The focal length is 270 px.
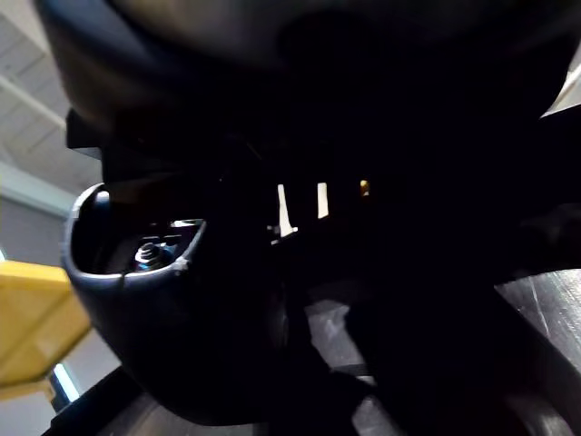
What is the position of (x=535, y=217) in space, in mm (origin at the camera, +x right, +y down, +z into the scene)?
(92, -2, 108)

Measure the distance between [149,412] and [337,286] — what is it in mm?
110

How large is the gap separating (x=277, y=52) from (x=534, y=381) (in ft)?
0.321

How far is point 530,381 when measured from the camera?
2.78 inches

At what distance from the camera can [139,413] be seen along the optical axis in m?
0.136

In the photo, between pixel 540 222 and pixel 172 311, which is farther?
pixel 540 222

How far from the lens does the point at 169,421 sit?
125 millimetres

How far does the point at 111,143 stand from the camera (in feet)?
0.210

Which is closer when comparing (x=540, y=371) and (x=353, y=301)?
(x=540, y=371)

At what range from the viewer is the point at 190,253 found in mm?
50

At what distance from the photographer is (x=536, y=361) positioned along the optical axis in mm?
73

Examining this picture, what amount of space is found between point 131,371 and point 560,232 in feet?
0.478

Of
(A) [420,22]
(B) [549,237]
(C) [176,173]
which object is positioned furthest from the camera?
(B) [549,237]

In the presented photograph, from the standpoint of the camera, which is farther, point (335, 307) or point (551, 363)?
point (335, 307)

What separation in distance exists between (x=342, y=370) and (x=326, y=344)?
11mm

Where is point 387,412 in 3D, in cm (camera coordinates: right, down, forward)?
(2.5, 5.3, 7.8)

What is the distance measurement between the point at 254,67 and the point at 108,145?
4.1cm

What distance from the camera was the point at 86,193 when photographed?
3.03 inches

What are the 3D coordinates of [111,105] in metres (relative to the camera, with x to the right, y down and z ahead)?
(-0.037, -0.024, 0.056)

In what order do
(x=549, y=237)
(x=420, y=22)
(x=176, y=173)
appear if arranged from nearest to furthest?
(x=420, y=22)
(x=176, y=173)
(x=549, y=237)

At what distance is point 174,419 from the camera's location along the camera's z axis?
12.6 cm

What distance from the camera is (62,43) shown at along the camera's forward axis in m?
0.045
